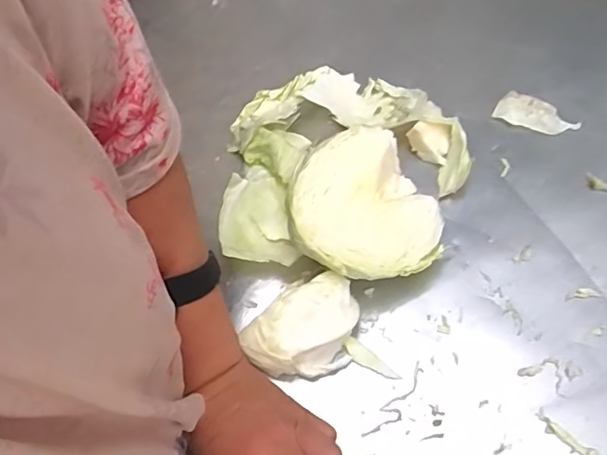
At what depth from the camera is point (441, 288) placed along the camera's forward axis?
1.465 feet

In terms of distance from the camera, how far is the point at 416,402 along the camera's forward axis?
40.2 cm

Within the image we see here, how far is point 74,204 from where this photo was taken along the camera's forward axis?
18.4 centimetres

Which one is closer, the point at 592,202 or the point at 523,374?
the point at 523,374

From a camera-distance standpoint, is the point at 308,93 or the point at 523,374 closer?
the point at 523,374

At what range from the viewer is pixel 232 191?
0.47 meters

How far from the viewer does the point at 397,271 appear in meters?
0.42

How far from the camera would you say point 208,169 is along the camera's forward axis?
53.1cm

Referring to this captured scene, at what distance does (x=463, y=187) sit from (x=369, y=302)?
5.61 inches

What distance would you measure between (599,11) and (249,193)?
0.47 metres

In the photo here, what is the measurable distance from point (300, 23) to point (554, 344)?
434 mm

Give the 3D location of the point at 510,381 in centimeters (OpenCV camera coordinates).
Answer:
(16.1, 12.0, 40.6)

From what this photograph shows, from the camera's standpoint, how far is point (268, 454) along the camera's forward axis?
34.0 centimetres

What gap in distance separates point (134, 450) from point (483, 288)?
0.31m

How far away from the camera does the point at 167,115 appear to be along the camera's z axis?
1.043 feet

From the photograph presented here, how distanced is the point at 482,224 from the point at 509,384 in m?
0.14

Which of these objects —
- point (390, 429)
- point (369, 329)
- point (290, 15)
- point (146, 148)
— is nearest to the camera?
point (146, 148)

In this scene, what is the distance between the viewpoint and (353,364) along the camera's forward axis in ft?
1.39

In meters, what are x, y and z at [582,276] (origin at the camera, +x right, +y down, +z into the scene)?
(0.236, 0.041, 0.440)

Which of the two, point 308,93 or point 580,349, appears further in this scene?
point 308,93

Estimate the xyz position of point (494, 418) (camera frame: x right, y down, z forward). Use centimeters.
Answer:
(14.4, 14.4, 39.3)

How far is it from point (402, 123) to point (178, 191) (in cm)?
25.7

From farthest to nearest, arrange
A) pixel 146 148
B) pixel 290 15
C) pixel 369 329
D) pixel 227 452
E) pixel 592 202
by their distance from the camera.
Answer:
pixel 290 15 > pixel 592 202 > pixel 369 329 > pixel 227 452 > pixel 146 148
